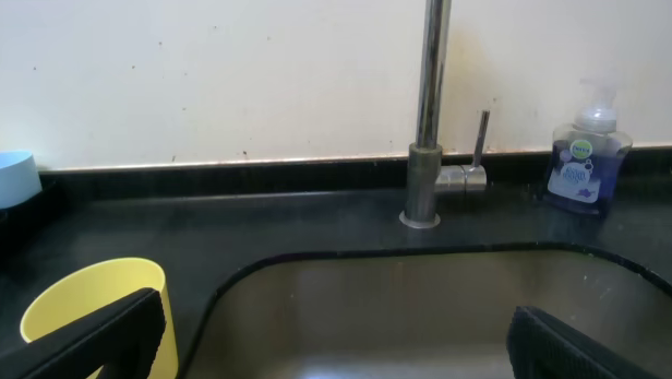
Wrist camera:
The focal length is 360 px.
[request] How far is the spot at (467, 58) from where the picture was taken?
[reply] 43.4 cm
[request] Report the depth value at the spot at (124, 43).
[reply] 42.0 cm
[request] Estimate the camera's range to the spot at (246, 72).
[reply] 43.6 cm
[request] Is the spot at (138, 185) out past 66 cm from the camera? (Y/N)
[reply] N
